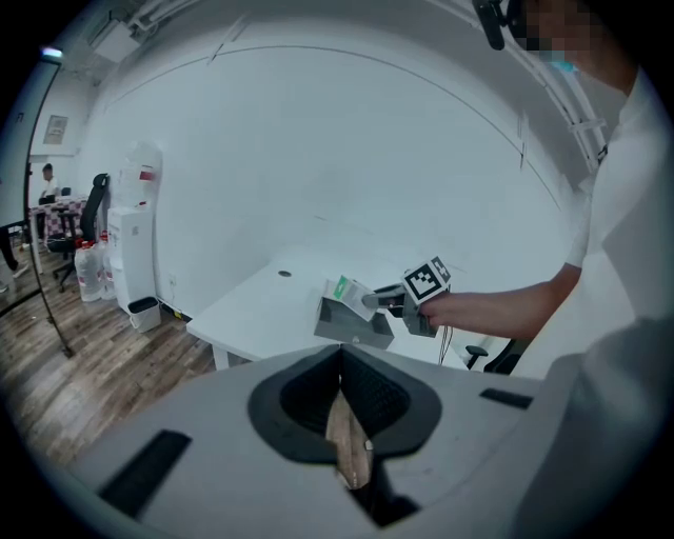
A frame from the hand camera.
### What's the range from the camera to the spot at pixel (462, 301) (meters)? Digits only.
0.258

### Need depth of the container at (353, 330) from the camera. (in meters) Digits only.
0.417

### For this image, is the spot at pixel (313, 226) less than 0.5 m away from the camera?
no

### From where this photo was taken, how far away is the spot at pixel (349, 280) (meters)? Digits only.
0.418

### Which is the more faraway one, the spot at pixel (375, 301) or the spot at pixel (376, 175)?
spot at pixel (376, 175)

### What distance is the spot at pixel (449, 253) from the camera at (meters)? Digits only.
0.823

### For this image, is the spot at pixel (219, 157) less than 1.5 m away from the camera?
yes

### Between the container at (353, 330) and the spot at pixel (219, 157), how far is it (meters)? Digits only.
1.086

